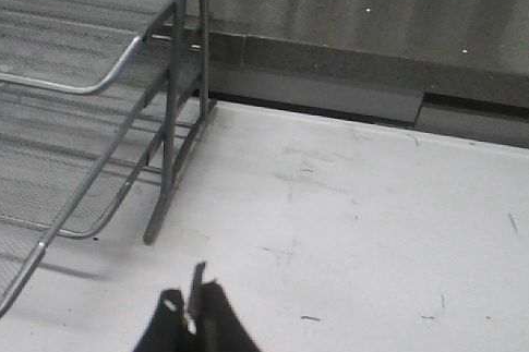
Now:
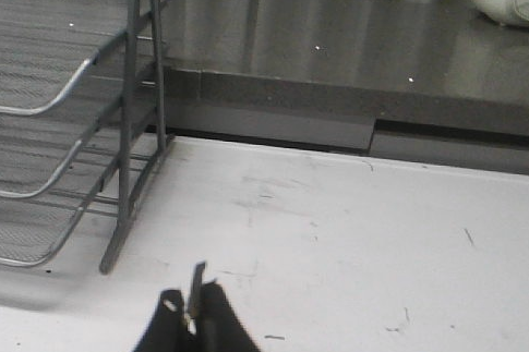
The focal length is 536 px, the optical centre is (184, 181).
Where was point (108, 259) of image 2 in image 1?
[151, 230]
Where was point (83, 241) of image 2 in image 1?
[127, 209]
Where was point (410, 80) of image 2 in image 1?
[464, 51]
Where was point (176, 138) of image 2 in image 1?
[218, 104]
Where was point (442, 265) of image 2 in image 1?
[482, 250]
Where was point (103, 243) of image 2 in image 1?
[146, 213]
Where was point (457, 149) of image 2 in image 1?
[507, 126]
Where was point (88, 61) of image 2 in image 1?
[138, 38]
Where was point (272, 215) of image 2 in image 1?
[312, 189]
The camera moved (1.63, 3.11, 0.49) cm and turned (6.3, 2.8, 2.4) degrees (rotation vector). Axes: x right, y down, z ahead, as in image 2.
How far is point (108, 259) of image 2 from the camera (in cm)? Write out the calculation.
Match in image 1: (151, 230)
Lens distortion: small
Without the rotation = (151, 230) rotated by (-6.3, -2.8, -2.4) degrees = (127, 293)
Shift in y = 293 - 259 = 34 px
Pixels from centre = 293 - 181 = 112 px
Depth = (focal length * move down - pixels from centre * move ahead) / shift = (536 * 3.11 - 112 * 0.49) / 34 = (1666.96 - 54.88) / 34 = 1612.08 / 34 = 47.4 cm
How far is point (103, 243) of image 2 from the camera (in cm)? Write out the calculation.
Match in image 1: (146, 213)
Lens distortion: small
Without the rotation = (146, 213) rotated by (-6.3, -2.8, -2.4) degrees = (122, 275)
Shift in y = 275 - 243 = 32 px
Pixels from centre = 275 - 181 = 94 px
Depth = (focal length * move down - pixels from centre * move ahead) / shift = (536 * 3.11 - 94 * 0.49) / 32 = (1666.96 - 46.06) / 32 = 1620.9 / 32 = 50.7 cm
